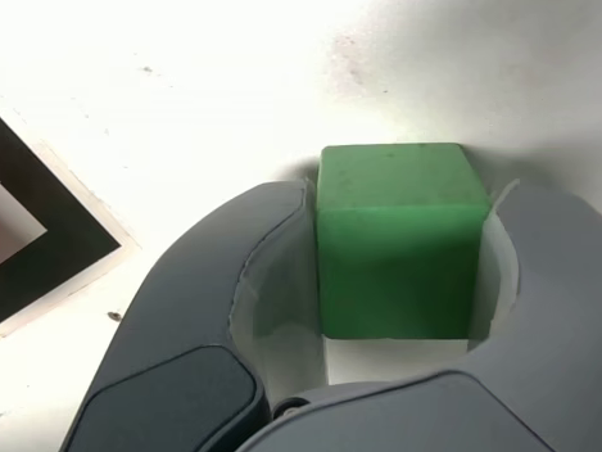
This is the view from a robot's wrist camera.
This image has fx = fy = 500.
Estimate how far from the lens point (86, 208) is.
16.7 centimeters
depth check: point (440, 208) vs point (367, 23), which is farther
point (367, 23)
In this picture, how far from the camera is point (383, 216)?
10.9 centimeters
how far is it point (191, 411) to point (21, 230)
13.7 centimeters
